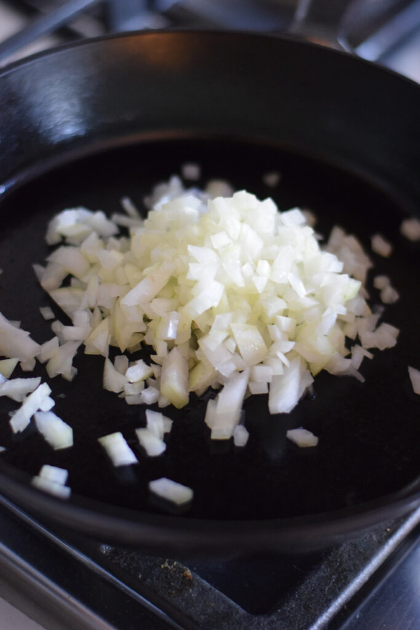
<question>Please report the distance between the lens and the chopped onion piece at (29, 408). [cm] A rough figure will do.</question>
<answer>around 31 centimeters</answer>
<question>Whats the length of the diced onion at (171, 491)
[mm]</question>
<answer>around 14 millimeters</answer>
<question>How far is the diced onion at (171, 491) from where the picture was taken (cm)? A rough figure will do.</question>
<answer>around 29 centimeters</answer>
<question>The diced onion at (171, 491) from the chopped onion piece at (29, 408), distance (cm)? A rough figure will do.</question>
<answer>around 6 centimeters</answer>
